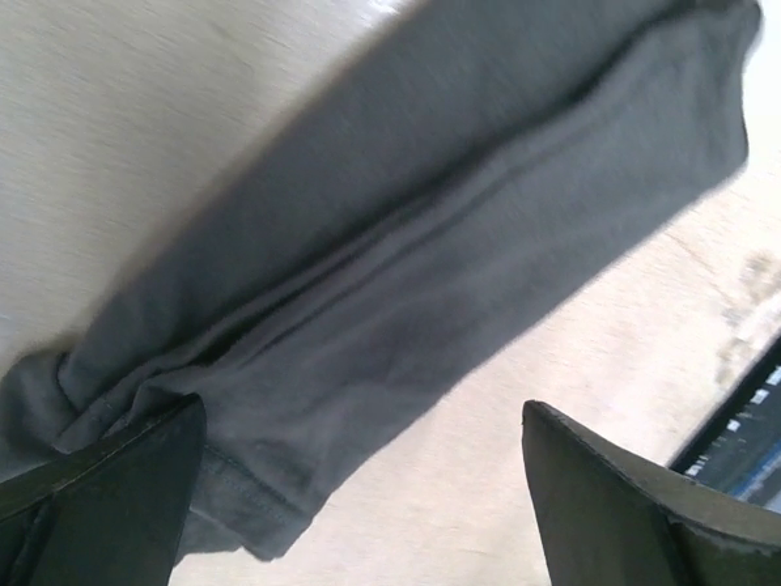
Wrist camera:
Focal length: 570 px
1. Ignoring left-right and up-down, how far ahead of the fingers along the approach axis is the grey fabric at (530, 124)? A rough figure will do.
That'd be 5 cm.
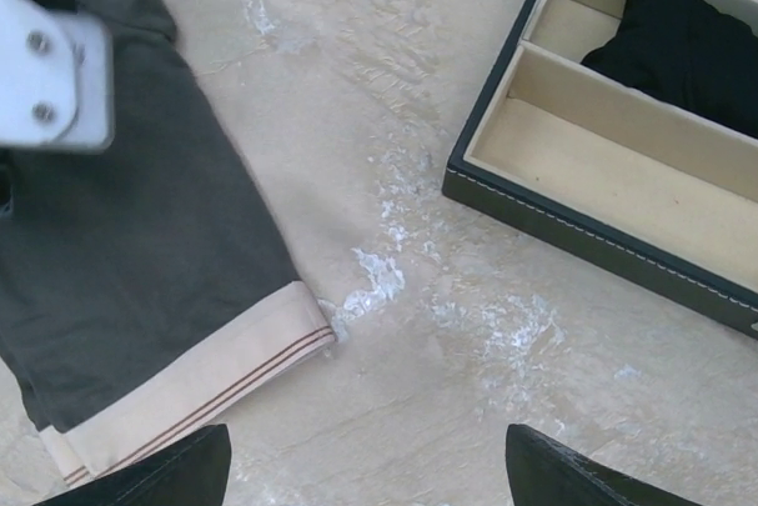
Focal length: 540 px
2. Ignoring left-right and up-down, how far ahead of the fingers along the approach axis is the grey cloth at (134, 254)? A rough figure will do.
That'd be 15 cm.
